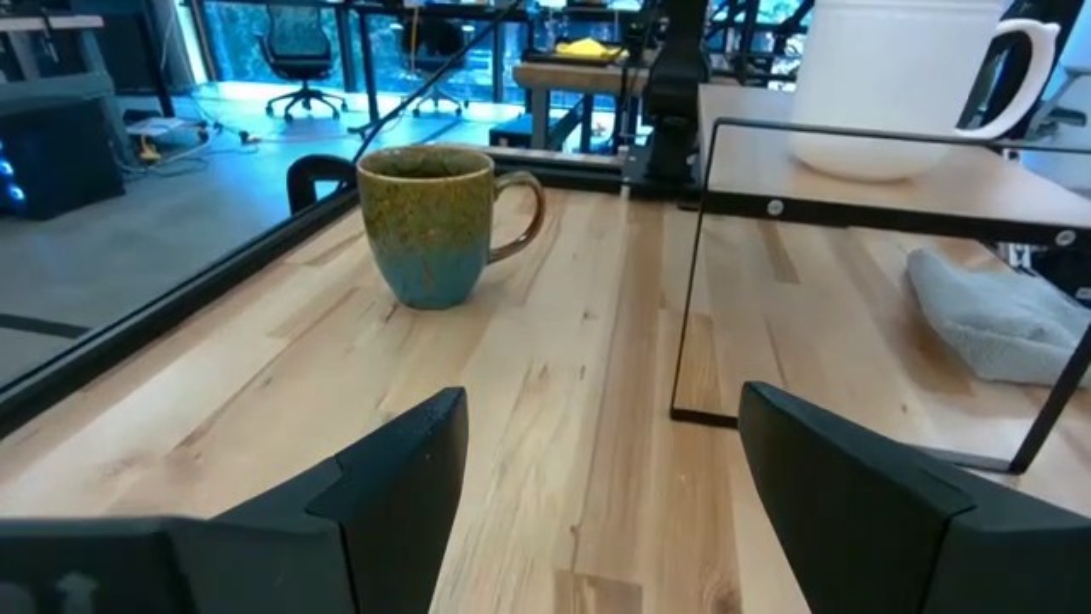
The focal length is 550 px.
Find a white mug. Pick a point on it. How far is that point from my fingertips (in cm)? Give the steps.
Where the fingertips would meet: pixel (602, 409), depth ≈ 11.0 cm
White mug: pixel (895, 50), depth ≈ 27.2 cm
Ahead = object depth − fingertip depth = 27.2 − 11.0 = 16.2 cm
Right of the fingertips ≈ 16.1 cm
Down from the fingertips ≈ -14.9 cm
Straight-line distance = √(ahead² + right² + down²) = √(16.2² + 16.1² + (-14.9)²) = 27.3 cm
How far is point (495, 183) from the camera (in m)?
0.43
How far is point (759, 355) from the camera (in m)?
0.42
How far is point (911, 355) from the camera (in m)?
0.43
